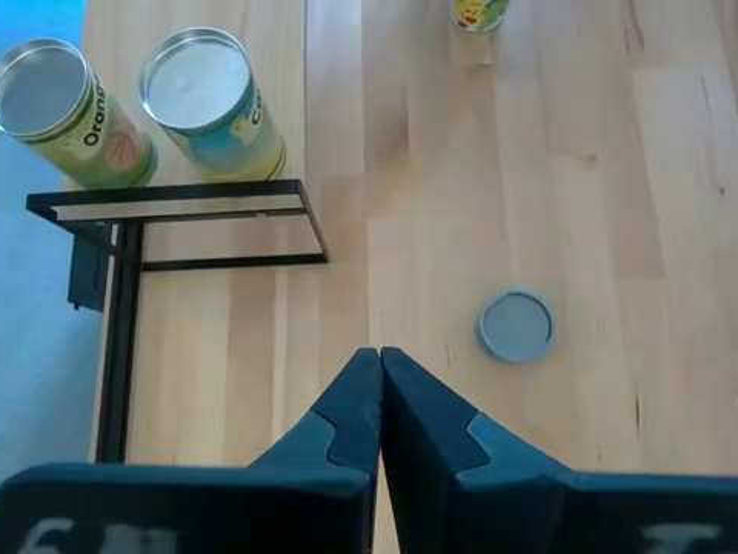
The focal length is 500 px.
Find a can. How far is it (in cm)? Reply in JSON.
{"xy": [49, 105], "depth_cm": 30.2}
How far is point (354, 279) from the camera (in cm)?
50.2
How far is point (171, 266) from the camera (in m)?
0.525
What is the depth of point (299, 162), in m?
0.379
